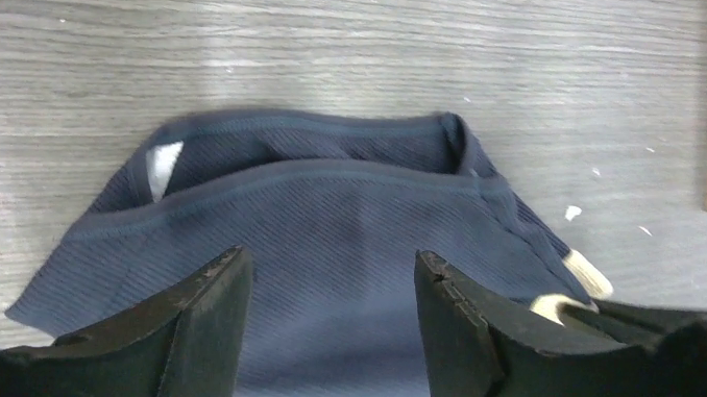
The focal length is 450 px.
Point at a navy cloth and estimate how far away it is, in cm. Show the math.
Pixel: (337, 193)
Edge pixels: (273, 396), (349, 119)
Span in pixels = sqrt((349 - 273)**2 + (396 - 119)**2) = 287 px
Physical span ~ 12.6 cm
Depth = focal length * physical span / span in pixels = 450 * 12.6 / 287 = 19.8 cm
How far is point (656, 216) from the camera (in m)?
0.279
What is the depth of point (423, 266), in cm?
12.9
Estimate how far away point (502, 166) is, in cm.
23.0
